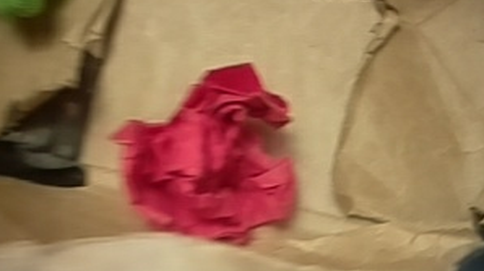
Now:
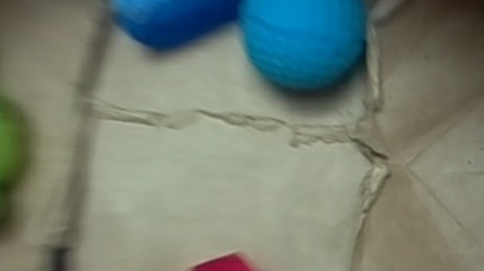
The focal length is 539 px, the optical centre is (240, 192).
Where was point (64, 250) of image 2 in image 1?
[96, 60]
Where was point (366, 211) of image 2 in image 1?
[371, 53]
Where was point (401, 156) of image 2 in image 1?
[413, 15]
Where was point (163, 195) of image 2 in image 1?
[191, 25]
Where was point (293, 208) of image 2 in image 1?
[307, 51]
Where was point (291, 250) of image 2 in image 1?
[299, 89]
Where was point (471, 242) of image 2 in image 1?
[465, 101]
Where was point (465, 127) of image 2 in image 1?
out of view
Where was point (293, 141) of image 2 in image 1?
out of view
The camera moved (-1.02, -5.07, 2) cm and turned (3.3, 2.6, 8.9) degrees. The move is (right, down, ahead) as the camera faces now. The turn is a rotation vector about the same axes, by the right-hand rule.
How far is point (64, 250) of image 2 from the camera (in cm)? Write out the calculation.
In image 1: (96, 60)
Lens distortion: small
With the camera's turn undone = (96, 60) rotated by (-3.3, -2.6, -8.9) degrees = (55, 116)
Disparity in y = 116 - 250 = -134 px
Pixels from centre = 116 - 192 = -76 px
Depth = (focal length * move down - pixels from centre * move ahead) / disparity = (539 * (-5.07) - (-76) * 2) / (-134) = (-2732.73 - (-152)) / (-134) = -2580.73 / (-134) = 19.3 cm
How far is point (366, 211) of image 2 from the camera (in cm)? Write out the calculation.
In image 1: (371, 53)
Lens distortion: small
With the camera's turn undone = (371, 53) rotated by (-3.3, -2.6, -8.9) degrees = (324, 70)
Disparity in y = 70 - 211 = -141 px
Pixels from centre = 70 - 192 = -122 px
Depth = (focal length * move down - pixels from centre * move ahead) / disparity = (539 * (-5.07) - (-122) * 2) / (-141) = (-2732.73 - (-244)) / (-141) = -2488.73 / (-141) = 17.7 cm
